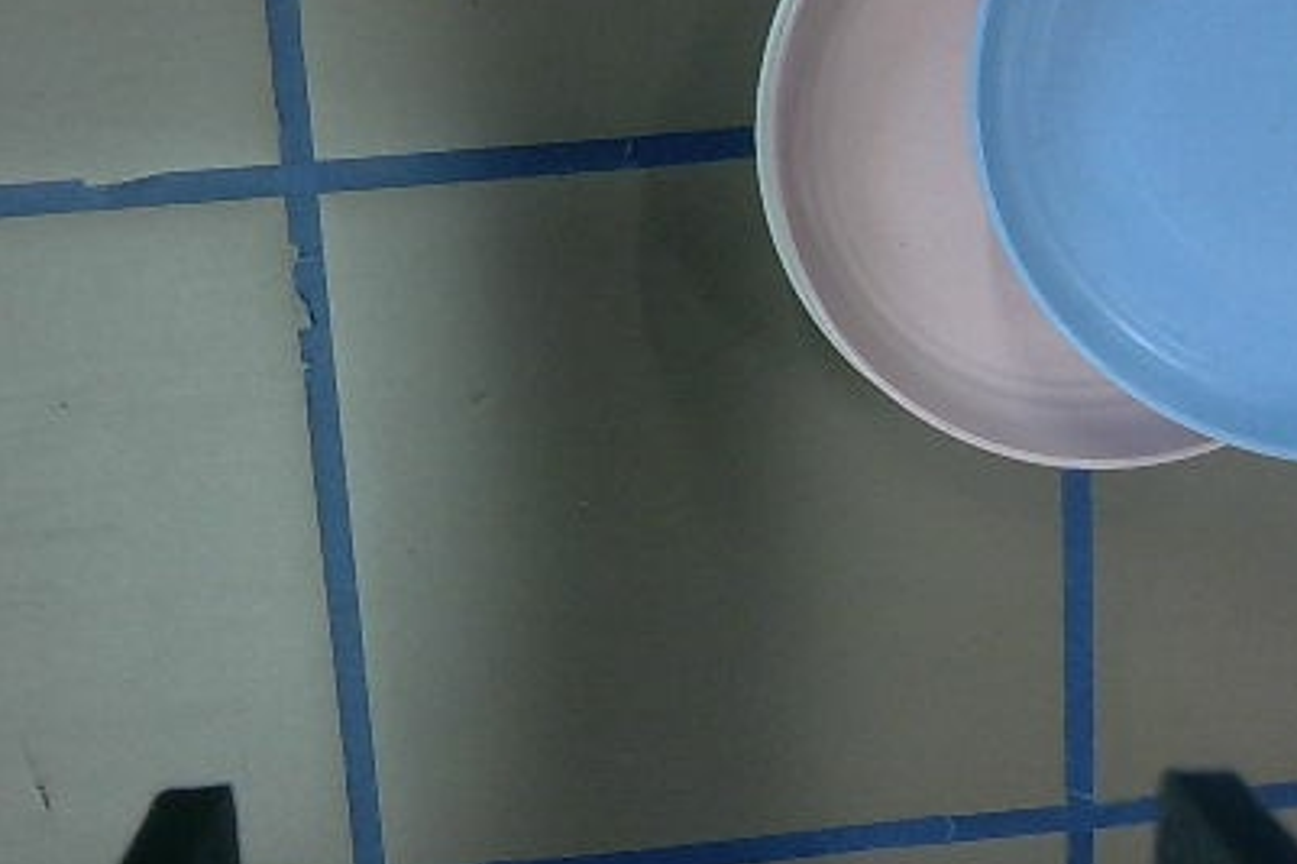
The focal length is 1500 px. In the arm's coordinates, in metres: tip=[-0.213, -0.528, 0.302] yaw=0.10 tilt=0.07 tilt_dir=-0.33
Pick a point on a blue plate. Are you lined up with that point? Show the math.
Blue plate: at (1285, 82)
Going straight down, the gripper lands at: (554, 316)
Gap right in the image ≈ 0.224 m
Gap up in the image ≈ 0.069 m
Image right, in the arm's axes = (cos(yaw), sin(yaw)) = (cos(0.10), sin(0.10)) = (0.995, 0.100)
Image up, in the arm's axes = (-sin(yaw), cos(yaw)) = (-0.100, 0.995)
Move = gap right × image right + gap up × image up = 0.224 × (0.995, 0.100) + 0.069 × (-0.100, 0.995) = (0.216, 0.091) m
Goal = tip + move = (-0.213, -0.528) + (0.216, 0.091) = (0.003, -0.437) m
Length of the move = √(0.216² + 0.091²) = 0.234 m
Lined up (within 0.02 m)? 0.234 ≥ 0.02, so no
